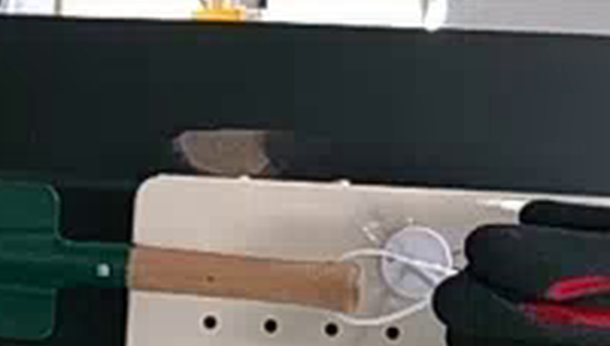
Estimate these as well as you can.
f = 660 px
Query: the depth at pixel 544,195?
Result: Approx. 0.354 m.
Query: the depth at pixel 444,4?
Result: Approx. 4.951 m.
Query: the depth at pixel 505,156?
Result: Approx. 0.356 m.
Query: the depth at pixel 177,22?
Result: Approx. 0.370 m.
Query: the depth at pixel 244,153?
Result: Approx. 0.364 m.
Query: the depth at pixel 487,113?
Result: Approx. 0.358 m.
